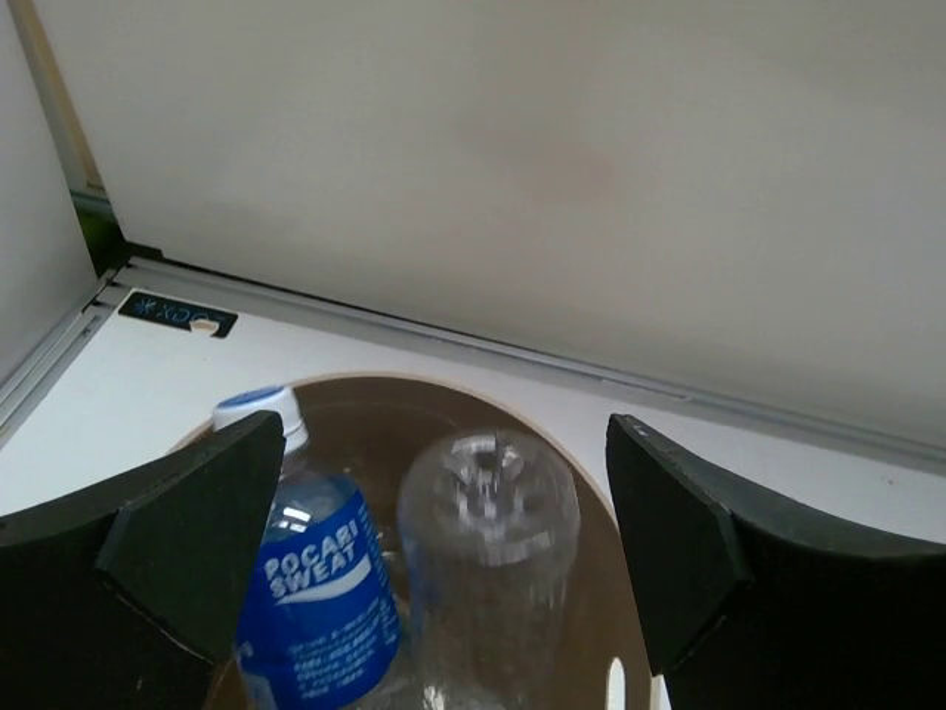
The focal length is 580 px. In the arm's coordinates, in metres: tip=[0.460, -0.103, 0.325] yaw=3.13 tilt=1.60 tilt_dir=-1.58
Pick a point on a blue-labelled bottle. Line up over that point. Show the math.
Blue-labelled bottle: at (320, 627)
Where the gripper would land: (377, 688)
Offset right in the picture ≈ -0.029 m
Offset up in the picture ≈ -0.024 m (measured parallel to the ground, though from here the point appears above the landing spot)
Picture right, in the arm's axes = (cos(yaw), sin(yaw)) = (cos(3.13), sin(3.13)) = (-1.000, 0.012)
Picture up, in the arm's axes = (-sin(yaw), cos(yaw)) = (-0.012, -1.000)
Move = offset right × picture right + offset up × picture up = -0.029 × (-1.000, 0.012) + (-0.024) × (-0.012, -1.000) = (0.029, 0.024) m
Target = tip + move = (0.460, -0.103) + (0.029, 0.024) = (0.489, -0.079) m
Distance to move = √(0.029² + 0.024²) = 0.038 m
Lined up before moving (within 0.02 m)? 0.038 ≥ 0.02, so no
